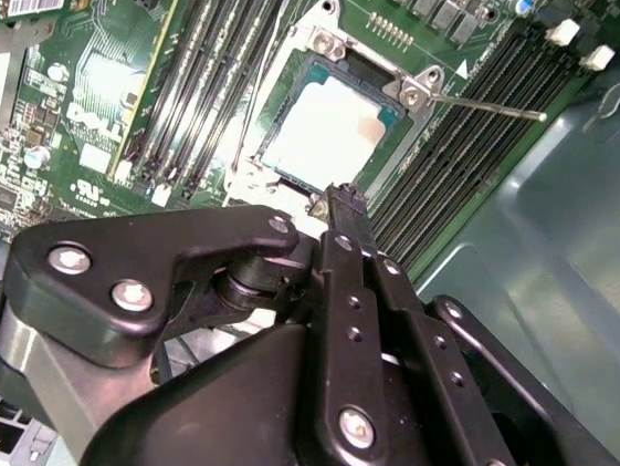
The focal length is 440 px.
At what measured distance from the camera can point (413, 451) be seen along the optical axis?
0.242 ft

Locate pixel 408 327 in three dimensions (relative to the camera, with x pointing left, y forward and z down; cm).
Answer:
(-2.2, 9.8, 2.1)

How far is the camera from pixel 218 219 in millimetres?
104

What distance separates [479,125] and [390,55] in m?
0.054

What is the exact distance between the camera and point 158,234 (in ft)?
0.287

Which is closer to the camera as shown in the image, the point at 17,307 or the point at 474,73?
the point at 17,307

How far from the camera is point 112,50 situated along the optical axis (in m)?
0.192

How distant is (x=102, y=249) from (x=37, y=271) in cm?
1.2

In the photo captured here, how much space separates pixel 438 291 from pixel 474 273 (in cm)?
2.6

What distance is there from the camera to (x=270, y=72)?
0.645 ft

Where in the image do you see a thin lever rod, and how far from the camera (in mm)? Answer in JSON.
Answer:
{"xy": [493, 107], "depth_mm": 157}

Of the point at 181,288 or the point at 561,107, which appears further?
the point at 561,107

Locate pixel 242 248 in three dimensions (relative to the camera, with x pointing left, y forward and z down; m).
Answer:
(0.016, 0.101, 0.004)

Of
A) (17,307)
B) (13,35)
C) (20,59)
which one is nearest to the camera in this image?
(17,307)

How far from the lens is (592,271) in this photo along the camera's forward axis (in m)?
0.160

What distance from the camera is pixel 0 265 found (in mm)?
259

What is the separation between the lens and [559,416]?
9.5 centimetres

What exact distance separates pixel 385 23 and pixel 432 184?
8.0 cm
